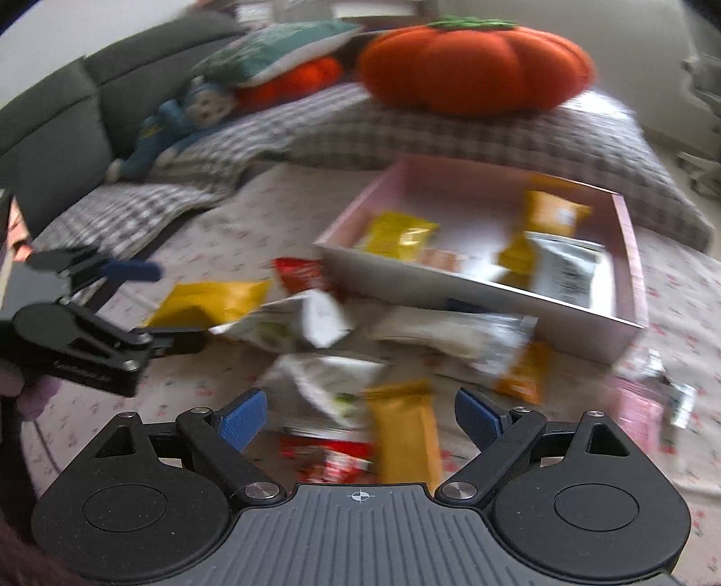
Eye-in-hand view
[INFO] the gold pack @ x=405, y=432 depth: 185mm
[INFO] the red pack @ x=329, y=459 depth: 165mm
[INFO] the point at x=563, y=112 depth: 373mm
